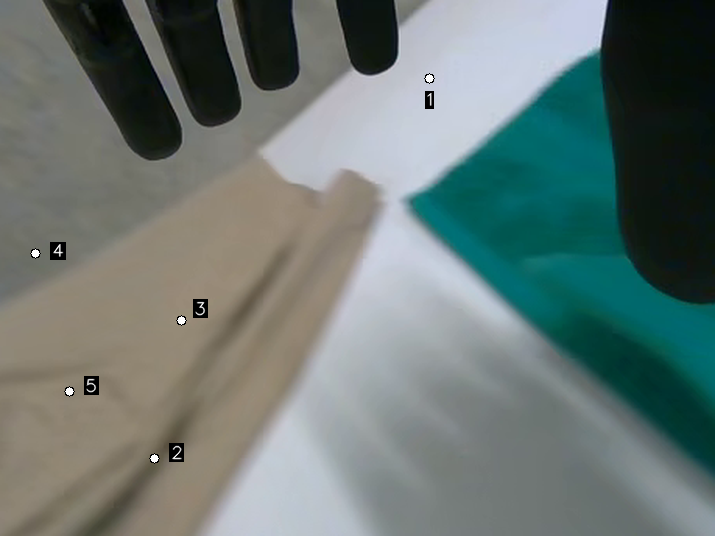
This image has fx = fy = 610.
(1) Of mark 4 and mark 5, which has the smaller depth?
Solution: Mark 5.
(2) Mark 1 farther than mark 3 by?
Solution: Approximately 157 millimeters.
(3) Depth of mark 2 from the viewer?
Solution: Approximately 318 millimeters.
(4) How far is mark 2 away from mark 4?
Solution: Approximately 397 millimeters.
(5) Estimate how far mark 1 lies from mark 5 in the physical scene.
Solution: Approximately 368 millimeters.
